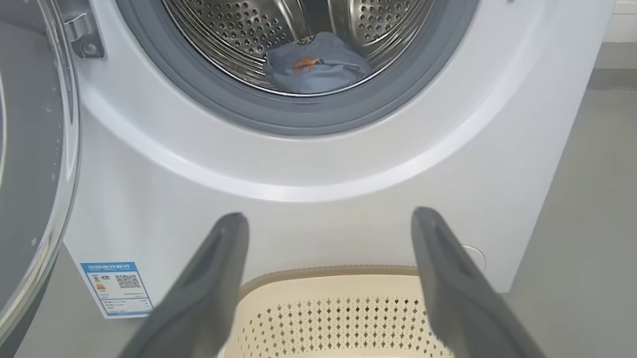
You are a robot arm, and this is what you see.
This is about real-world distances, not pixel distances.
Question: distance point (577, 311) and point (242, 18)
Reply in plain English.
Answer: The vector from point (577, 311) to point (242, 18) has a length of 24.6 inches.

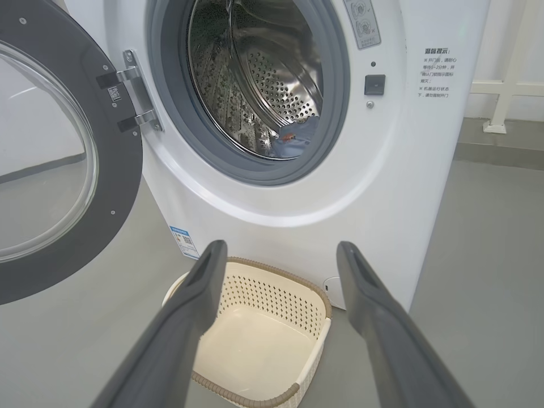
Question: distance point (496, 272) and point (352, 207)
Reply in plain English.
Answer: The vector from point (496, 272) to point (352, 207) has a length of 16.7 inches.

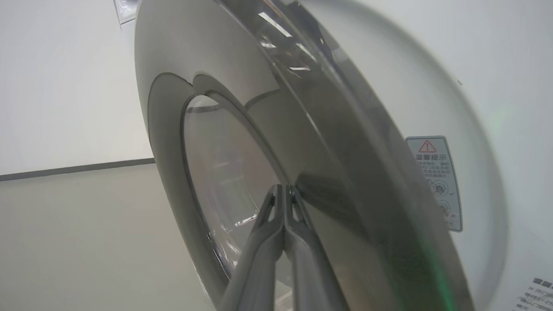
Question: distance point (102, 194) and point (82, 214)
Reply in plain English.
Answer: The vector from point (102, 194) to point (82, 214) has a length of 7.4 inches.

